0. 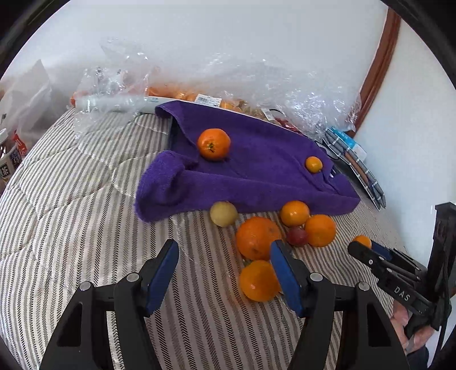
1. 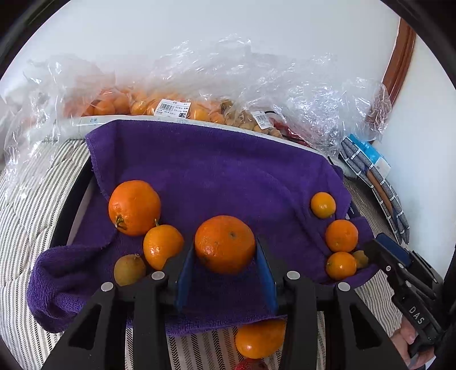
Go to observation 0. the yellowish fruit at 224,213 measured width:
0.027 m.
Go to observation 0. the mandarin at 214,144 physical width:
0.042 m.
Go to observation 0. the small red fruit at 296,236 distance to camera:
0.168 m.
